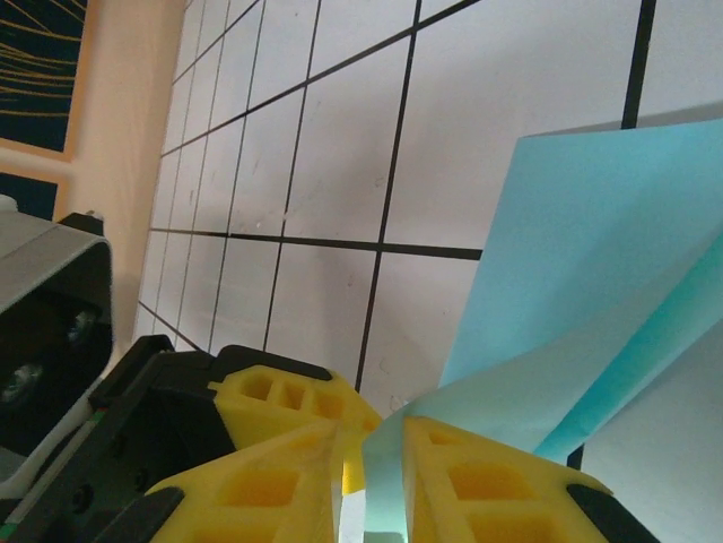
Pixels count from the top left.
Guess how far the point at (29, 199) is from the lens. In m, please.

roughly 0.584 meters

what is distance of the paper at (588, 260) to the camera
In m, please.

roughly 0.126 meters

How far away does the point at (157, 167) sit from the point where this was shot, in m?

roughly 0.620 meters

is the point at (394, 390) further away than 0.087 meters from cam
(Y/N)

Y

Judging by depth only, is the point at (514, 225) nearer to the viewer than the point at (682, 350)? (Y/N)

N

From where this photo was taken, how far away is the point at (647, 432), in m?

roughly 0.108 meters

Work out how far the point at (687, 231) is from the camera's viewpoint. In m, please.

roughly 0.107 meters

Based on this photo, what's the distance between the paper at (588, 260) and the point at (647, 432), in m?

roughly 0.046 meters

